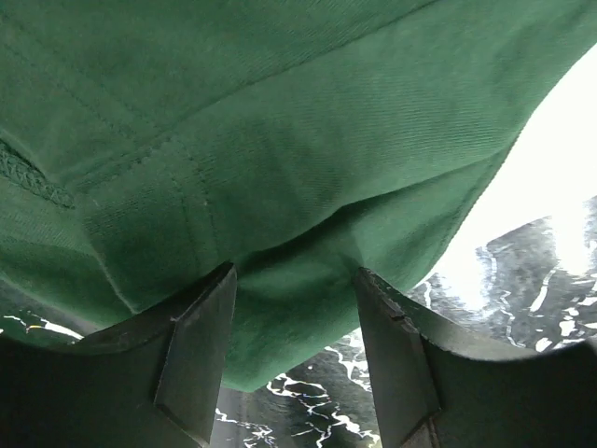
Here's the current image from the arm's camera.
Tell me the distance from the camera to the green sleeve seen at (280, 139). Answer in a sentence.
=> Seen from the camera, the green sleeve seen at (280, 139) lies at a depth of 104mm.
Depth reading at the point at (99, 163)? Answer in a sentence.
=> The depth of the point at (99, 163) is 98mm.
At what distance from the camera does the point at (433, 422) appear? Answer in a sentence.
=> The camera depth at the point at (433, 422) is 67mm.
